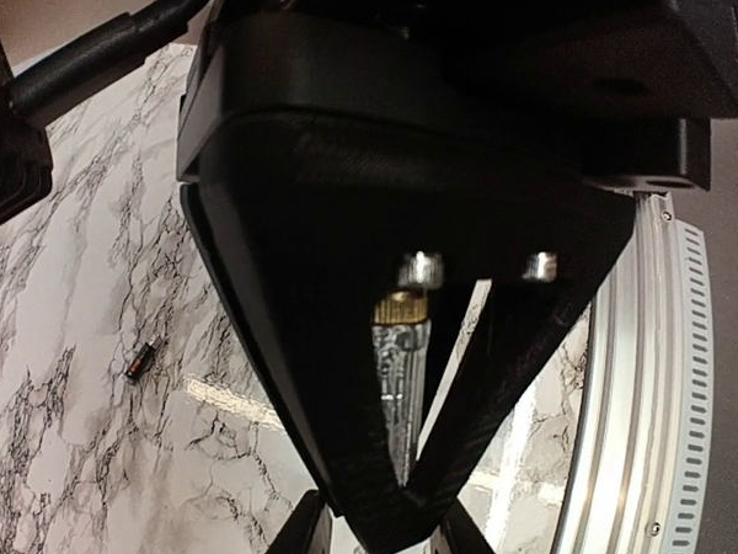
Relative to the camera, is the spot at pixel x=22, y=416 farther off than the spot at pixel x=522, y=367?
yes
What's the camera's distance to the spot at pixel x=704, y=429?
around 24.0 cm
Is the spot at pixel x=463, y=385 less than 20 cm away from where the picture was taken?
yes
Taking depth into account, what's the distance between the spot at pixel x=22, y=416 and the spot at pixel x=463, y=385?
around 36.3 cm
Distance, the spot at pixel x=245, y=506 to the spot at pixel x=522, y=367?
around 23.5 cm
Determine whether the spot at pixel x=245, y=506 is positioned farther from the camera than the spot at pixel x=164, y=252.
no
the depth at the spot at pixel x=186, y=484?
around 23.5 cm
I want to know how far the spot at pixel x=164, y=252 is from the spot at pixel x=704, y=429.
around 46.1 cm
